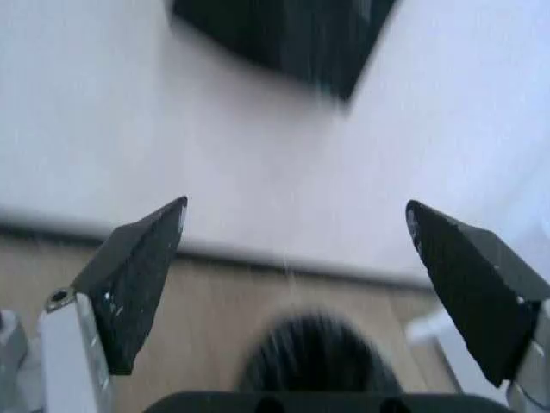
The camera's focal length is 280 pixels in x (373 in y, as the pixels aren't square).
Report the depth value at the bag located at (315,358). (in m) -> Around 0.403 meters
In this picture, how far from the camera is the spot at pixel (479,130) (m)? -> Around 0.643 meters
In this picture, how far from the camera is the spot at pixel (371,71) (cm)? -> Around 48.4 centimeters
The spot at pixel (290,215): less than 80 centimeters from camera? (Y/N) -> Y
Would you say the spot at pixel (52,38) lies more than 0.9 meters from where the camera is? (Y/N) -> N
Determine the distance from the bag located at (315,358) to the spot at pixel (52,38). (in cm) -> Around 47.0 centimeters
